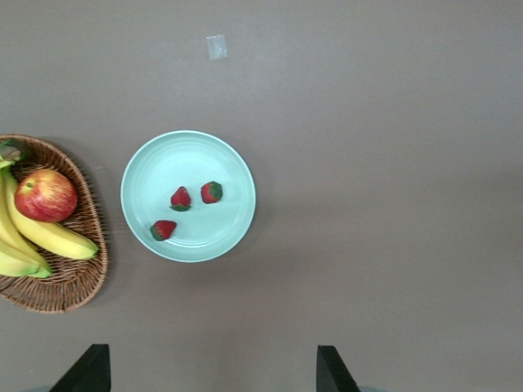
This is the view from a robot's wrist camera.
Operator: Seen from the wrist camera, is moving the wicker basket at <76, 280> toward the strawberry at <163, 229> a move to the right or to the left?
[A] right
[B] left
Robot: [A] right
Operator: On the screen, to get to the pale mint plate at <178, 158>, which vertical direction does the strawberry at <163, 229> need to take?
[A] down
[B] up
Robot: [B] up
Operator: Toward which side of the frame must the wicker basket at <76, 280> be moved to get to the pale mint plate at <178, 158>? Select left or right.
[A] right
[B] left
Robot: [A] right
Operator: Is the gripper opening of 100 mm too narrow to fit around the pale mint plate at <178, 158>?
[A] Yes
[B] No
Robot: [A] Yes
Operator: Ignoring horizontal offset, is the wicker basket at <76, 280> down or up from the pale mint plate at <178, 158> in the frame?
[A] up
[B] down
Robot: [B] down
